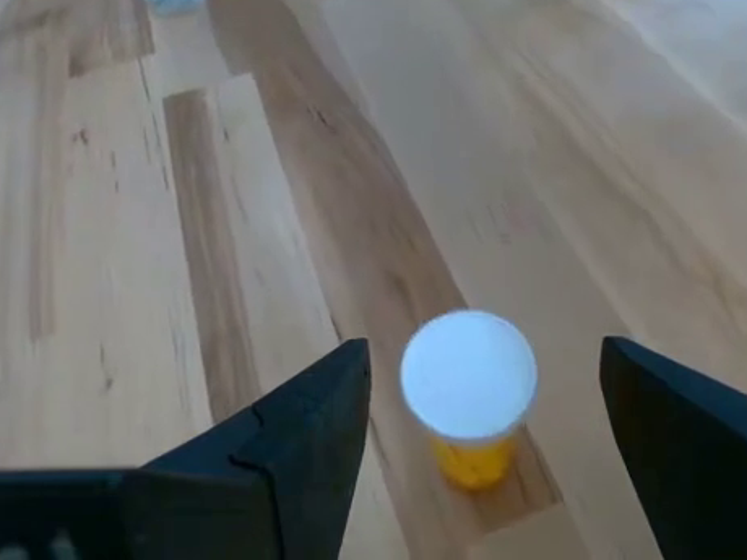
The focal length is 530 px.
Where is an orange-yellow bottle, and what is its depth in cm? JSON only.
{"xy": [468, 362], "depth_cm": 10.0}
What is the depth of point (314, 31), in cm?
27.1
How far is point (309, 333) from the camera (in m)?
0.173
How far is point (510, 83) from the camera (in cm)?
23.7
